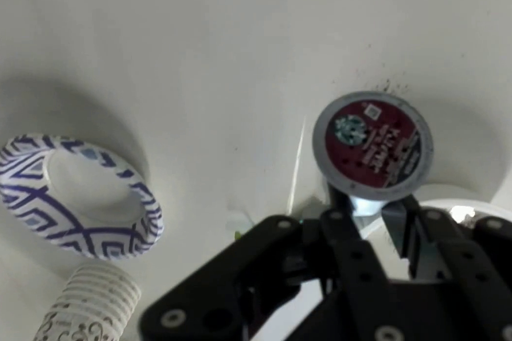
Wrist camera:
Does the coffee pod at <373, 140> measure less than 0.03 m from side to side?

No.

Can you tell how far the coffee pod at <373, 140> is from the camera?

From the viewpoint of this photo, the coffee pod at <373, 140> is 13.8 cm away.

